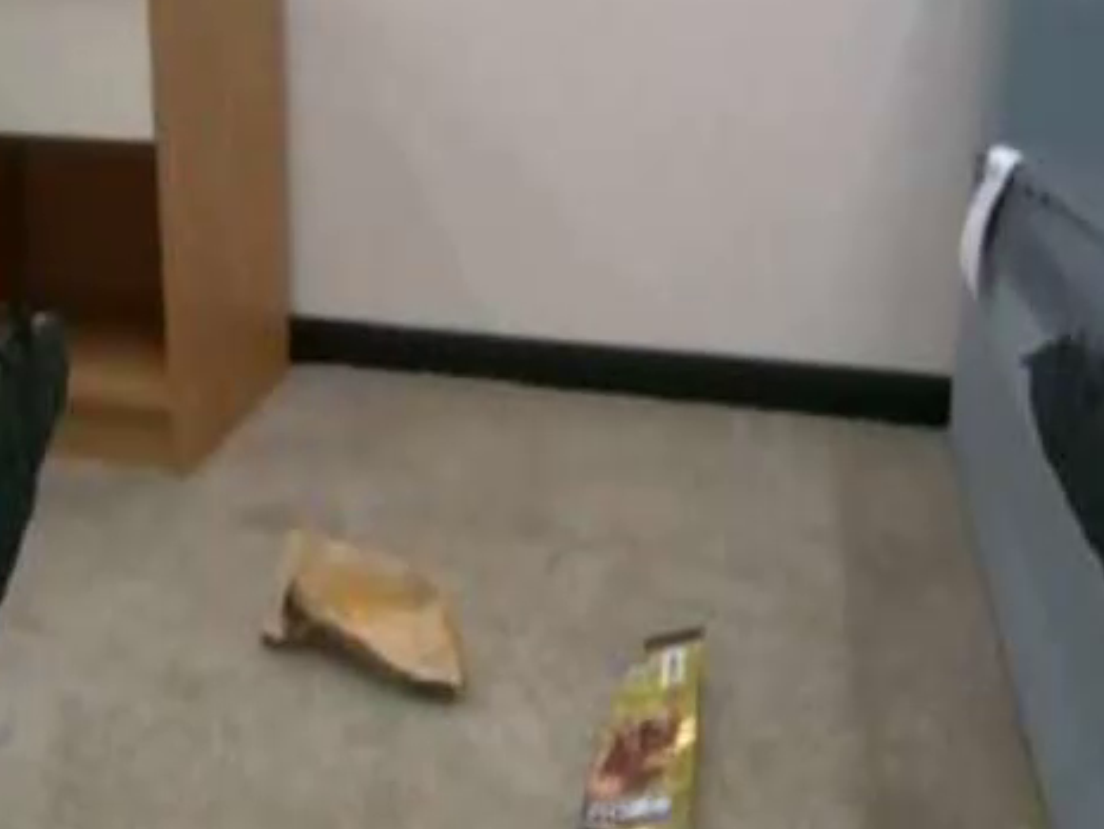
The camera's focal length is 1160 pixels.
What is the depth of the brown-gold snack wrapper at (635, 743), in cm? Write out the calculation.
Physical size ≈ 7.1 cm
Edge pixels: (599, 741), (696, 748)
Size in pixels = sqrt((696 - 599)^2 + (748 - 741)^2) = 97 px
Distance from the camera = focal length * physical size / size in pixels = 1160 * 7.1 / 97 = 84.9 cm
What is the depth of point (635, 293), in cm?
143.5
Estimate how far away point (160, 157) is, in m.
1.196
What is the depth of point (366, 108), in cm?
147.9
